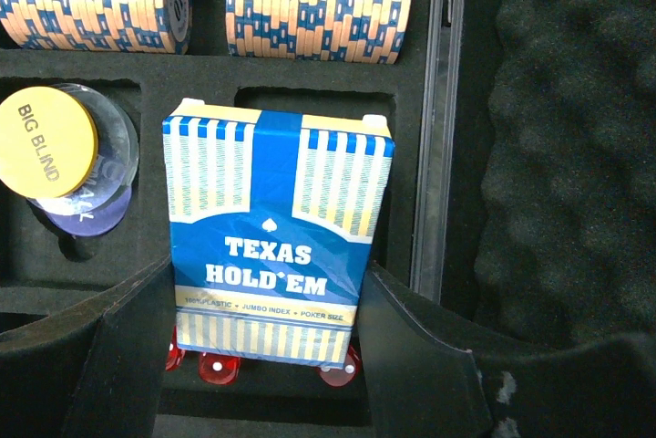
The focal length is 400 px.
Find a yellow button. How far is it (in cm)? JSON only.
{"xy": [42, 132], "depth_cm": 16.7}
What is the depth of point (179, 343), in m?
0.150
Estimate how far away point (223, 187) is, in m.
0.116
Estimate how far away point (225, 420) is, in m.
0.174
